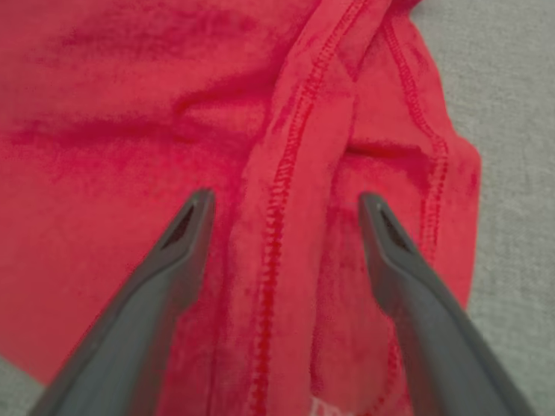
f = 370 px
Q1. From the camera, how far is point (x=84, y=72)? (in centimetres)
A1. The camera is separated from point (x=84, y=72) by 12.6 cm.

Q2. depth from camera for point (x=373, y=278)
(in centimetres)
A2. In camera coordinates, point (x=373, y=278) has a depth of 8.9 cm.

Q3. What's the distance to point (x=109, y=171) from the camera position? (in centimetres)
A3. In camera coordinates, point (x=109, y=171) has a depth of 12.4 cm.

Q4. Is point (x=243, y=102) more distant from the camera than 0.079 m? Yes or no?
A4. Yes

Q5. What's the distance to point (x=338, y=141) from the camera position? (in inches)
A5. The camera sees point (x=338, y=141) at a depth of 4.7 in.

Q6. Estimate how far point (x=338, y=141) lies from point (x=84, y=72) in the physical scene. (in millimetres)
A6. Taking depth into account, point (x=84, y=72) and point (x=338, y=141) are 91 mm apart.

